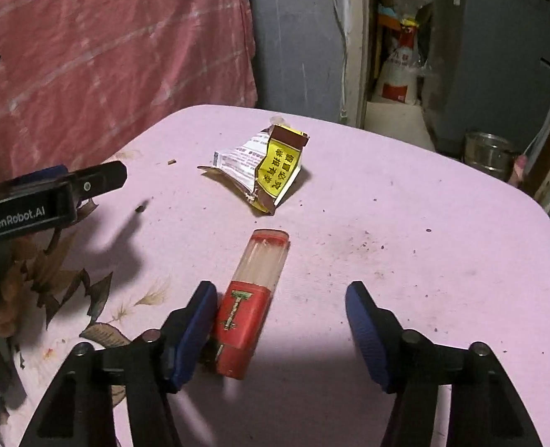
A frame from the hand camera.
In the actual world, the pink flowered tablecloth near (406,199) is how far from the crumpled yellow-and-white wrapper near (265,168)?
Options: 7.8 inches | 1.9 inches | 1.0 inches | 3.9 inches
3.9 inches
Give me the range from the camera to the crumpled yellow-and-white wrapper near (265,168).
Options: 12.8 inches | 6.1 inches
6.1 inches
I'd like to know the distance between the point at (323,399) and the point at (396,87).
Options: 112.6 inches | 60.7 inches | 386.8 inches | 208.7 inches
60.7 inches
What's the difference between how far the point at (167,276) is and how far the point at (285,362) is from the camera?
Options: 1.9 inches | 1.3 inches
1.3 inches
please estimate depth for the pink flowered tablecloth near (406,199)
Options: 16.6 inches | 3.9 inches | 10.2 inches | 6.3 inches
6.3 inches
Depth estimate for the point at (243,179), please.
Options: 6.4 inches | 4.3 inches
6.4 inches
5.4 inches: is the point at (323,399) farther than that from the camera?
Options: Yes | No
No
